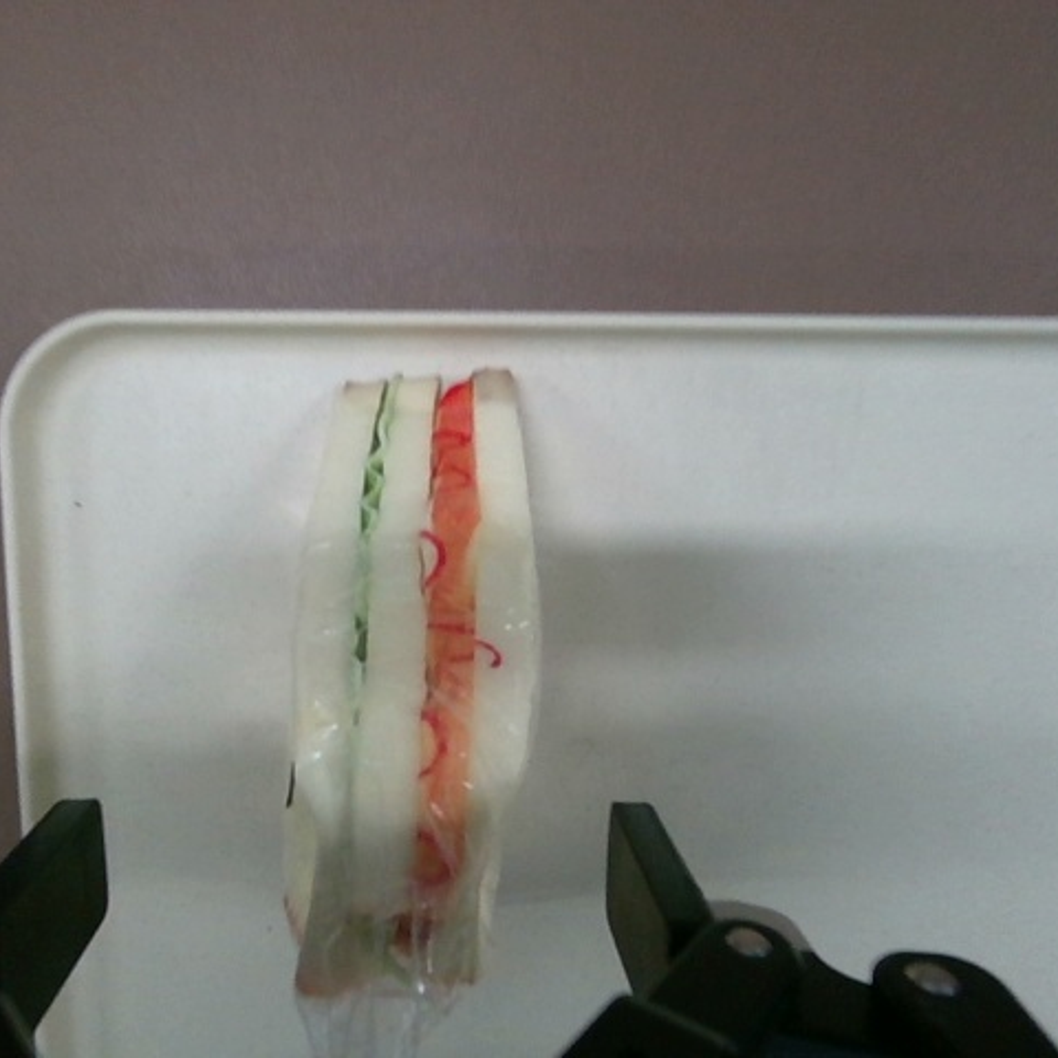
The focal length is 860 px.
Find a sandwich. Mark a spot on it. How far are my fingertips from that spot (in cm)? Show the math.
Where the fingertips would meet: at (363, 814), depth: about 16.3 cm
Sandwich: at (411, 686), depth: about 16.8 cm
Forward = object depth - fingertip depth = 16.8 - 16.3 = 0.5 cm
Right of the fingertips: about 0.9 cm
Down from the fingertips: about -2.4 cm
Distance = sqrt(forward^2 + right^2 + down^2) = sqrt(0.5^2 + 0.9^2 + (-2.4)^2) = 2.6 cm
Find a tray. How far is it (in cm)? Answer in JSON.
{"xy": [818, 554], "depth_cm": 23.9}
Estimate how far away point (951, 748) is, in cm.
24.5
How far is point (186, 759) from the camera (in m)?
0.25
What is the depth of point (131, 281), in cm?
23.7
